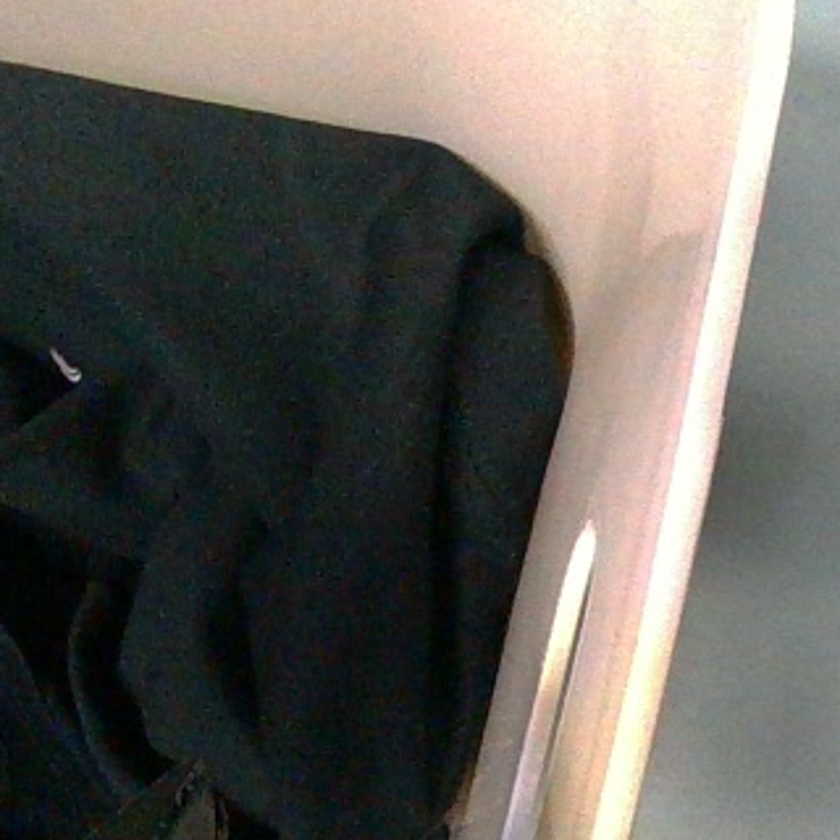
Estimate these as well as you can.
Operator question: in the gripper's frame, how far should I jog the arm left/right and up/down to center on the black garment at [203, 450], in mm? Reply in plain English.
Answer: Aligning the claw with the black garment at [203, 450] in the gripper frame takes 89 millimeters to the left and 38 millimeters down.
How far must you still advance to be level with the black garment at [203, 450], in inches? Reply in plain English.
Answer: Depth-wise, along the approach, the black garment at [203, 450] lies in front of the fingers by 6.1 inches.
